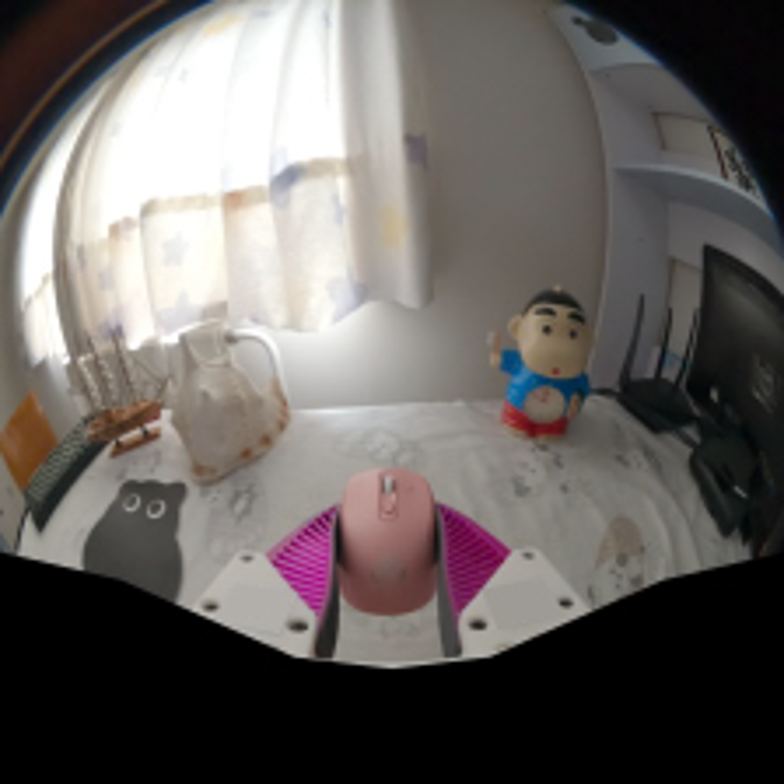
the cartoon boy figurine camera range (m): 0.404
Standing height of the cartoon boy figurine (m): 0.213
